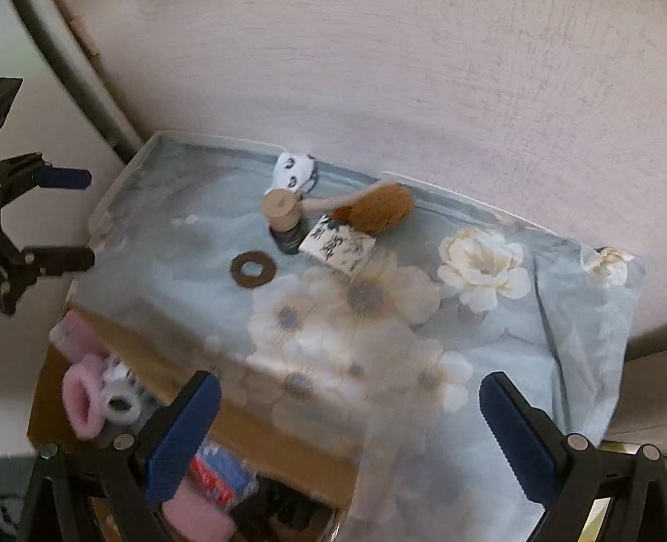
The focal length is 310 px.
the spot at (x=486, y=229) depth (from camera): 27.8 centimetres
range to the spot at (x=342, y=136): 29.1 centimetres
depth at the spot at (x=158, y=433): 6.7 centimetres
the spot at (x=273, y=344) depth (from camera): 27.7 centimetres
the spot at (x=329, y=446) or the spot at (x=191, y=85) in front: The spot at (x=329, y=446)
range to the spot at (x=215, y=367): 27.5 centimetres
